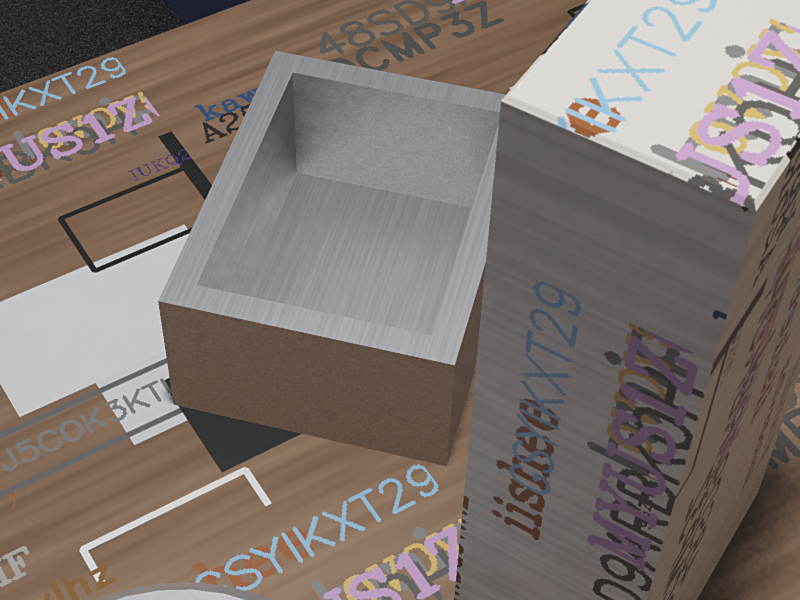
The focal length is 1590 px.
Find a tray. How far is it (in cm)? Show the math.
Location: (346, 240)
Endpoints: (294, 431), (376, 70)
Size in pixels = √((376 - 294)² + (431 - 70)²) = 370 px
Actual size ≈ 9.9 cm
Distance = focal length · actual size / size in pixels = 1590 · 9.9 / 370 = 42.5 cm
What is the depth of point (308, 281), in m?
0.42
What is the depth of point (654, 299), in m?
0.23
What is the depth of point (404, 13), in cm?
49.9
